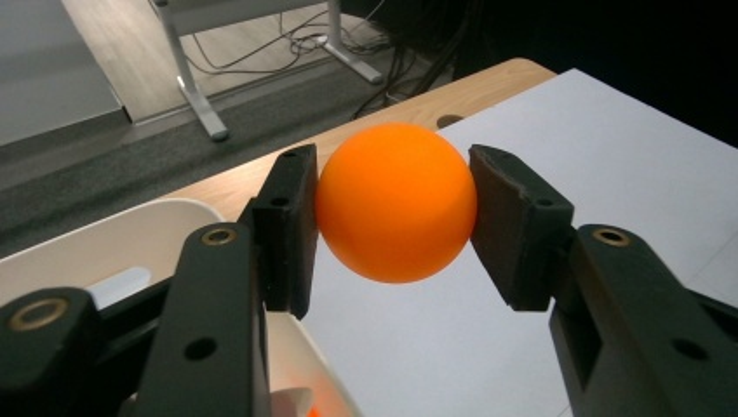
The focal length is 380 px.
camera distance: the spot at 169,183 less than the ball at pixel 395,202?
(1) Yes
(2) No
2
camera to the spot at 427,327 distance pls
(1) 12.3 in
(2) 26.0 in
1
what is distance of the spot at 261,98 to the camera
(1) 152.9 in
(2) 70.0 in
2
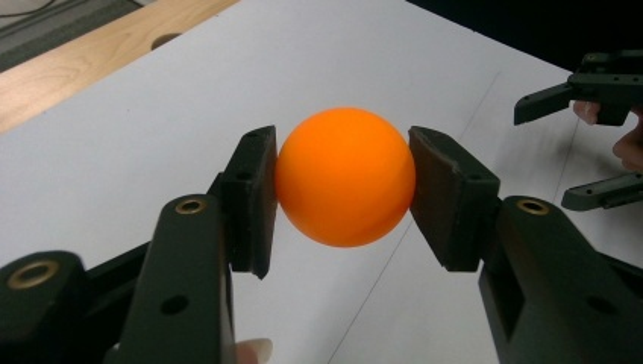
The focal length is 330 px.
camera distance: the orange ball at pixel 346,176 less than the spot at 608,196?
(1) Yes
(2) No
1
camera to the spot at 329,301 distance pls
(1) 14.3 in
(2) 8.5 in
2
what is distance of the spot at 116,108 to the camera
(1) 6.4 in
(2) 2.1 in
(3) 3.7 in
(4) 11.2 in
4
